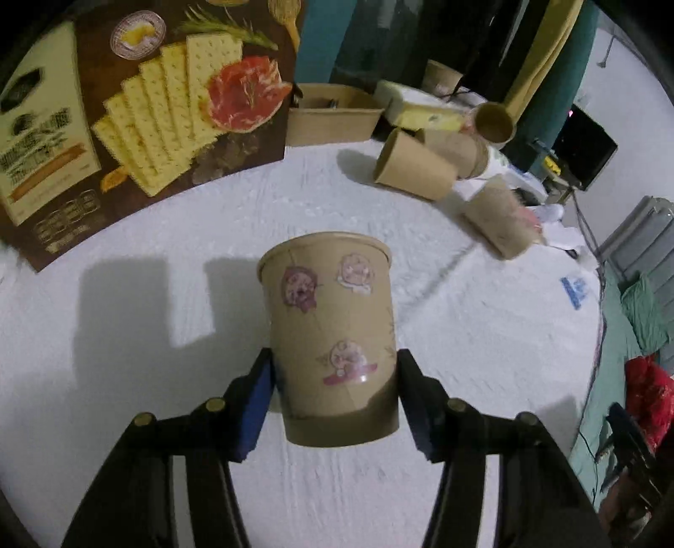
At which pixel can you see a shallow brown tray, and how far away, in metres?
[333,114], 0.268 metres

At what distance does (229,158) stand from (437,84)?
1.334ft

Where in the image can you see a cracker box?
(139,93)

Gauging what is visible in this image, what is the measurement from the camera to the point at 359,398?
3.45 inches

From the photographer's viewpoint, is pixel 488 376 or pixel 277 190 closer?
pixel 488 376

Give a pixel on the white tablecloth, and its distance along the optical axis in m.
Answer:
[169, 380], 0.136 m

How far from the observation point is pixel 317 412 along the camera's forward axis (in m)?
0.088

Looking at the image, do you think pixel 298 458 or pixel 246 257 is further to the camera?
pixel 246 257

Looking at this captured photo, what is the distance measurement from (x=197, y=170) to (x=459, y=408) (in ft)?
0.907

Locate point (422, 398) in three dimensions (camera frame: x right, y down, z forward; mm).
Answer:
(30, 38, 80)

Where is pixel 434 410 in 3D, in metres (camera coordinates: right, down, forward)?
(0.033, 0.040, 0.073)

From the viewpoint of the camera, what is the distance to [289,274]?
97 millimetres

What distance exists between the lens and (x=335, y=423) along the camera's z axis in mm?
86

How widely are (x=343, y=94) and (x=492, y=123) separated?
0.801 feet

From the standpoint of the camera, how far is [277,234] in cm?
21.5

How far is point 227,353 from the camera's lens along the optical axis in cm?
15.6

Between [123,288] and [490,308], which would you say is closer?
[123,288]

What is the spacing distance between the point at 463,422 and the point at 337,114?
32.9cm

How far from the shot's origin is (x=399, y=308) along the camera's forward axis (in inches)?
7.89

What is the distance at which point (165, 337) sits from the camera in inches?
5.90
